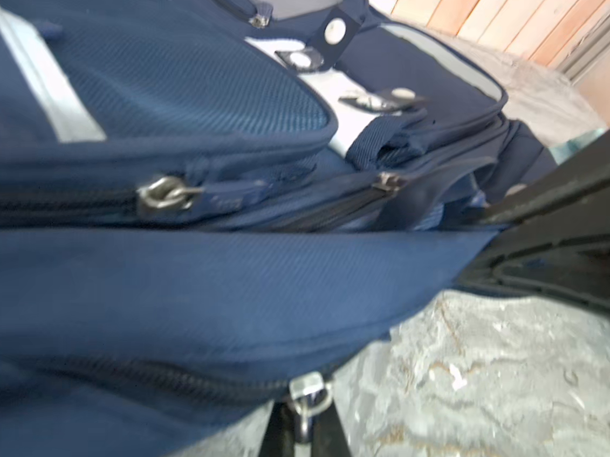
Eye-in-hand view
The distance from the camera to the spot at <459, 369> is 237 millimetres.
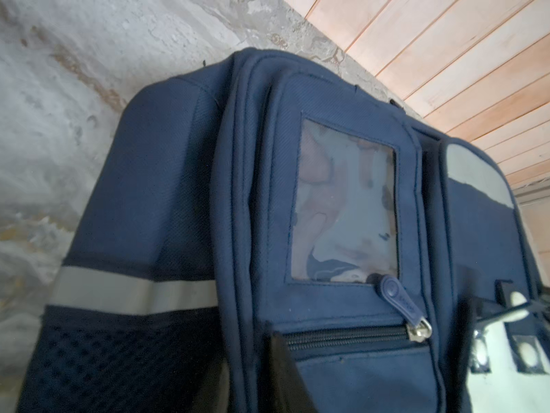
The distance from the camera to the spot at <107, 41> is 132 millimetres.
